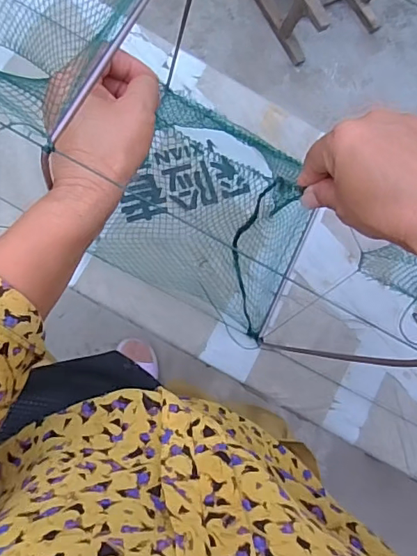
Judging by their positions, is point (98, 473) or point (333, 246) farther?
point (333, 246)

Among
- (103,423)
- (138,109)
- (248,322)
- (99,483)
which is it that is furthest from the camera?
(248,322)

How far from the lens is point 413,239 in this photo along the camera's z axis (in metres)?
0.255

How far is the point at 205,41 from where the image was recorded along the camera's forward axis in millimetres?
1257

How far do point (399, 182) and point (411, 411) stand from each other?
0.371 metres

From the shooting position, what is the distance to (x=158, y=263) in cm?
51.7

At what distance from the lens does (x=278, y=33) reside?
128.8 centimetres

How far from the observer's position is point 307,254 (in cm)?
54.8

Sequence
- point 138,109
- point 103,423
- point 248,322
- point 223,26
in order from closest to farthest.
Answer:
point 138,109 < point 103,423 < point 248,322 < point 223,26

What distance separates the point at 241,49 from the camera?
127.3cm

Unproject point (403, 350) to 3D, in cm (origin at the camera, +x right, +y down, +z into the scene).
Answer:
(20.5, 7.5, 53.0)

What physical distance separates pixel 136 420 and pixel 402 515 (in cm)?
131.7

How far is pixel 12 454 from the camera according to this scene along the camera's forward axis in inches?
12.74

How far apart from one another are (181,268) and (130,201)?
92mm

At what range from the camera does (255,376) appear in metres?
0.527

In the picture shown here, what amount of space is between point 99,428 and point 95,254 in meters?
0.225

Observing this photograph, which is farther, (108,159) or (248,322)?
(248,322)

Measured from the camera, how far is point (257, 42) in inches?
50.57

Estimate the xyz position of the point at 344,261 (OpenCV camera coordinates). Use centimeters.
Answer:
(15.2, -1.9, 55.5)

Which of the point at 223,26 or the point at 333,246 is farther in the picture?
the point at 223,26

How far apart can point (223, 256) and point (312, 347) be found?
138mm

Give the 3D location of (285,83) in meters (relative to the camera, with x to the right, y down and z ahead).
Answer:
(0.213, -0.534, 1.313)

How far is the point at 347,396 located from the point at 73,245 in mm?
379
